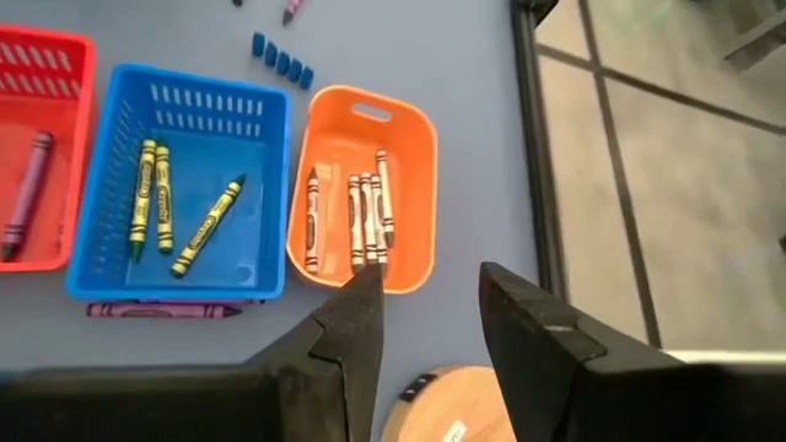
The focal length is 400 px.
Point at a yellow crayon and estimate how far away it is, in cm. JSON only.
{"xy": [225, 201], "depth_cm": 29.8}
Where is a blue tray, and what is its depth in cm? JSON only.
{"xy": [219, 120], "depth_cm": 30.7}
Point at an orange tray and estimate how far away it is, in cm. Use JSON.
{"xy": [361, 122], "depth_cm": 34.3}
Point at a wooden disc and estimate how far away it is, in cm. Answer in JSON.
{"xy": [448, 407], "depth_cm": 28.7}
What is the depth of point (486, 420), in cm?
29.3
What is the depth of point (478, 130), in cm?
43.0
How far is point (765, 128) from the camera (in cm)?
252.9
